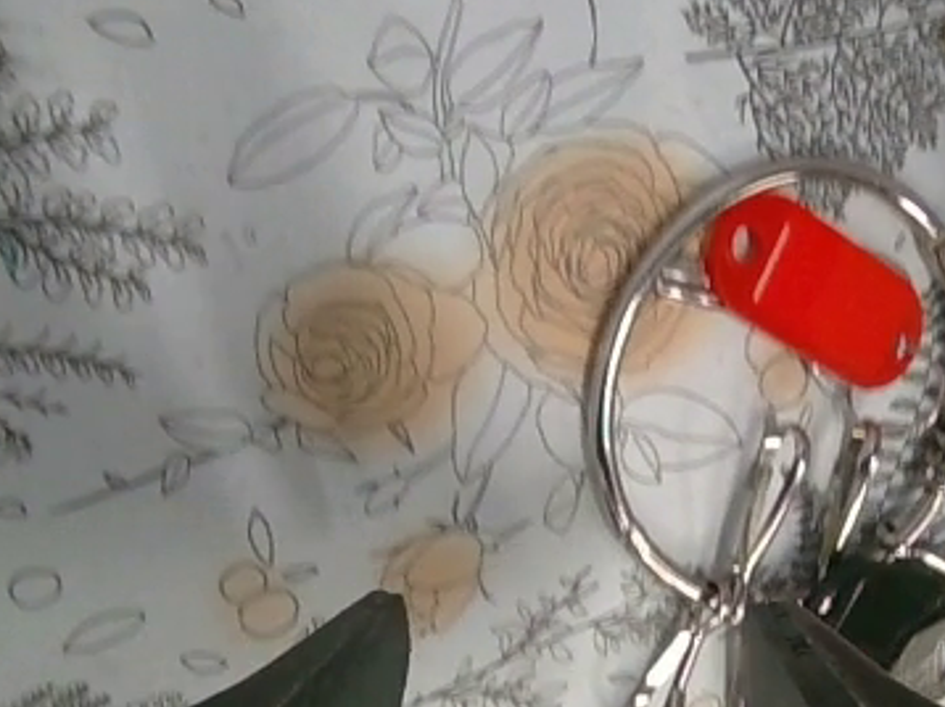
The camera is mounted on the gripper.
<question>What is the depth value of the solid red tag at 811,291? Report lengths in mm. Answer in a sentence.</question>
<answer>From the viewpoint of this photo, the solid red tag at 811,291 is 177 mm away.</answer>
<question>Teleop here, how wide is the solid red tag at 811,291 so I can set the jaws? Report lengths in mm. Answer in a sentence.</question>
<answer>The solid red tag at 811,291 is roughly 23 mm across.</answer>
